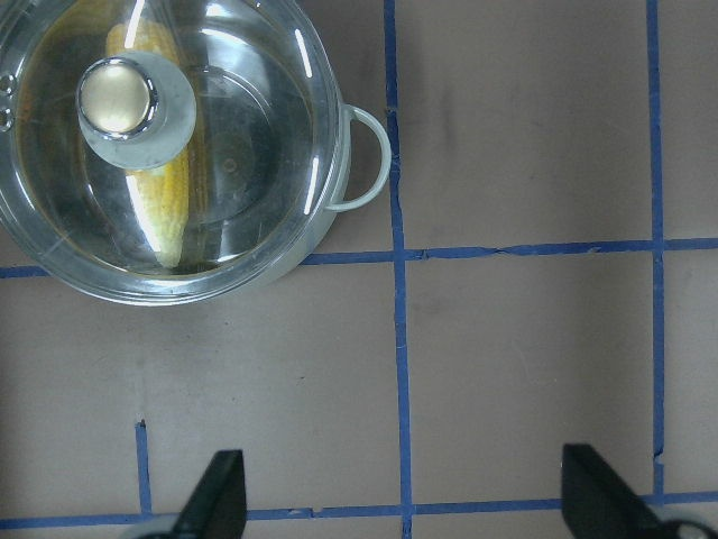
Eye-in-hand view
Question: how far ahead of the gripper tips is the corn near (158,190) along its axis
A rough figure will do.
Answer: Approximately 9 in

Question: How far away from the fingertips is the lid near (171,134)? A rough figure will do.
Answer: Approximately 9 in

Question: Distance and direction, both horizontal and vertical, from the gripper's aim to the corn near (158,190)? A rough figure will do.
Answer: 6 in to the left, 4 in up

